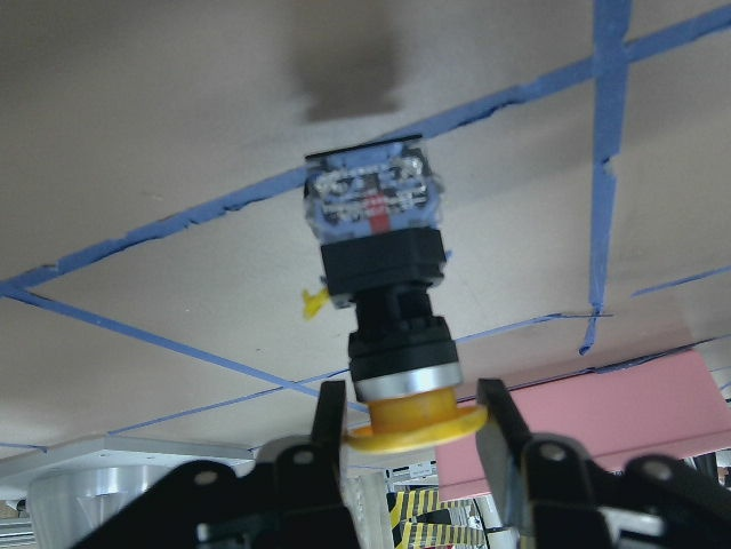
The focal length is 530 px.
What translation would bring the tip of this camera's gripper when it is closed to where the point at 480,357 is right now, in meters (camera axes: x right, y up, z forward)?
(0.076, -0.032, 0.287)

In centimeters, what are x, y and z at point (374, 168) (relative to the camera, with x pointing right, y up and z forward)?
(0.0, 2.7, 13.8)

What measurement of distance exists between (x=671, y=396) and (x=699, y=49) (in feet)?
1.601

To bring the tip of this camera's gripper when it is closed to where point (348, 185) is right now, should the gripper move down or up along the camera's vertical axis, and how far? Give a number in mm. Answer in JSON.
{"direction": "up", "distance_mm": 61}

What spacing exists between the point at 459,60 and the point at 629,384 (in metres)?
0.522

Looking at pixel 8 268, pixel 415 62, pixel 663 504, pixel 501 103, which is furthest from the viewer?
pixel 8 268

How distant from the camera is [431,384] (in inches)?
5.13

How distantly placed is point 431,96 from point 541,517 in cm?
11.5

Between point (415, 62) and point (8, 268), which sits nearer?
point (415, 62)

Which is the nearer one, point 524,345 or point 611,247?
point 611,247

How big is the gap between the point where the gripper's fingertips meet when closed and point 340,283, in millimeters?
47

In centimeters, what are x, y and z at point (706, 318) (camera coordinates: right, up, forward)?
(28.1, -3.9, 45.1)

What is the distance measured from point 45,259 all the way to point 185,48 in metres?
0.117

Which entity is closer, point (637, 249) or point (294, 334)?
point (637, 249)

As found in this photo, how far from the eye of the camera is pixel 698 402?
54.1cm

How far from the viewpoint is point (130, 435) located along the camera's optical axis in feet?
1.612

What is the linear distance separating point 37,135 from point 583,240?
0.754 feet

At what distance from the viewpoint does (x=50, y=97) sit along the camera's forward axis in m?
0.133

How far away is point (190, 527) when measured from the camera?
94 millimetres

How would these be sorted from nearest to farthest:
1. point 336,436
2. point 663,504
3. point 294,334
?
point 663,504, point 336,436, point 294,334

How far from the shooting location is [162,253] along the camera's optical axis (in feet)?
0.688

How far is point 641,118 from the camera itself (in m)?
0.182

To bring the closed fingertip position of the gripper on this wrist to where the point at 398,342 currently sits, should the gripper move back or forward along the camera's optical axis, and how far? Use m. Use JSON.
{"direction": "back", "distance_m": 0.027}

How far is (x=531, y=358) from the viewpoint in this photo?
0.476m

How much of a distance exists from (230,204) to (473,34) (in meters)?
0.098

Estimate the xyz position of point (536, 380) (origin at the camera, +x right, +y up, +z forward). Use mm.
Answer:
(174, -116, 578)

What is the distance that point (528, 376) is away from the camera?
550 mm
